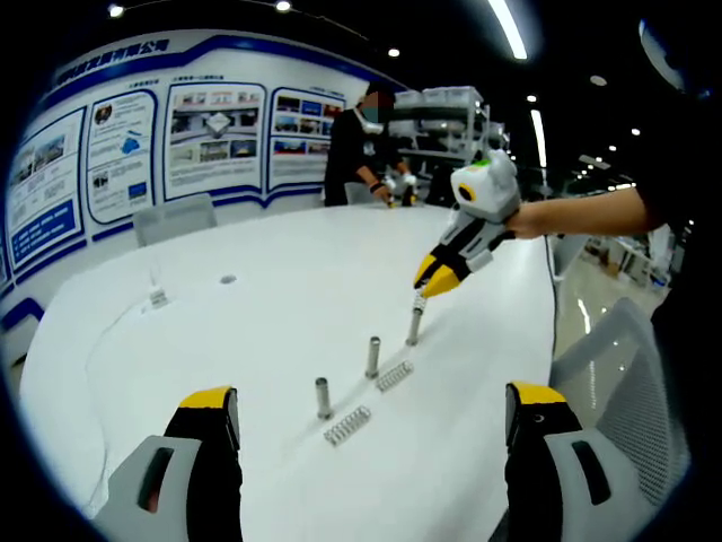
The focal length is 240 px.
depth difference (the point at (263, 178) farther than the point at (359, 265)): 56.1 inches
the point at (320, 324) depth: 14.4 inches
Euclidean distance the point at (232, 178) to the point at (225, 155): 9.6 inches
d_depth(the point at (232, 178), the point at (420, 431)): 62.0 inches
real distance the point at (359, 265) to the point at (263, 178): 77.3 inches
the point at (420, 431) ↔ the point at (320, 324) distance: 8.7 inches
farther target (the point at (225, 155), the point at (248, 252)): the point at (225, 155)
